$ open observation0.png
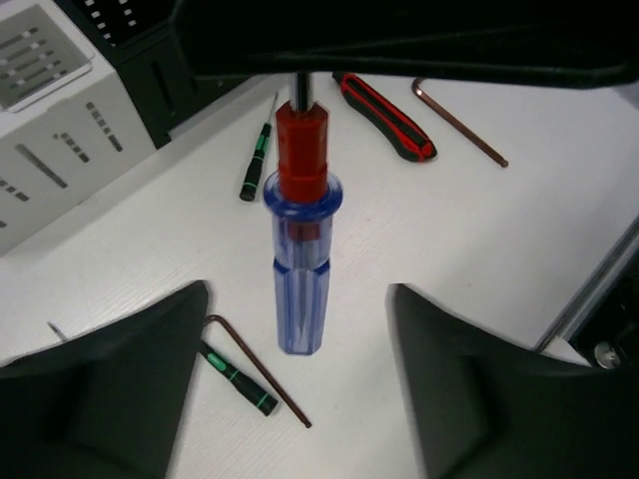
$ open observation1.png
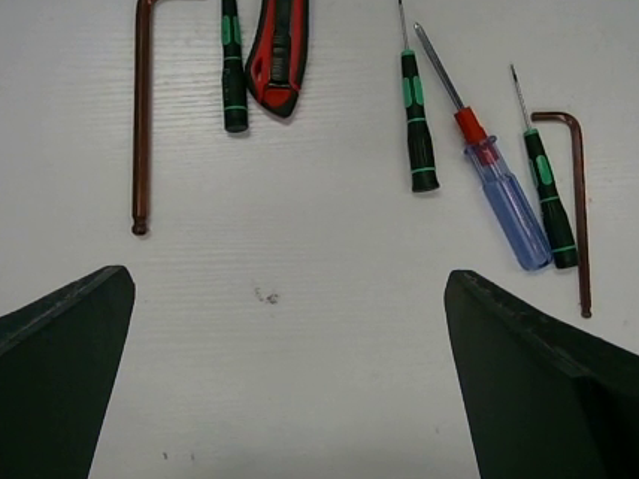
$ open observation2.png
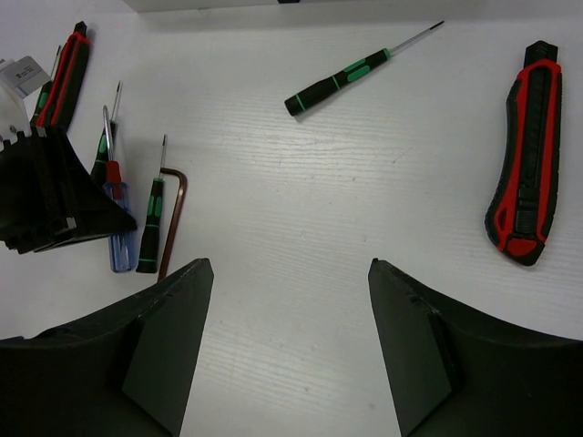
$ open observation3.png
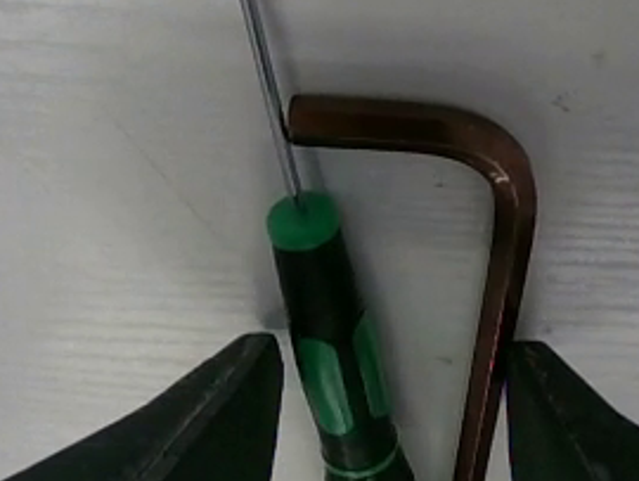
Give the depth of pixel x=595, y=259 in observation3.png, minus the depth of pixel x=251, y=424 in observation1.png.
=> -25.7 cm
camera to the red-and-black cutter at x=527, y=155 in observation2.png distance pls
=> 24.6 cm
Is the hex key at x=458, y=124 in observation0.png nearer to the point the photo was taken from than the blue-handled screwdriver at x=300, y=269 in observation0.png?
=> no
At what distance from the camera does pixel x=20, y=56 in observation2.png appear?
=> 48.9 cm
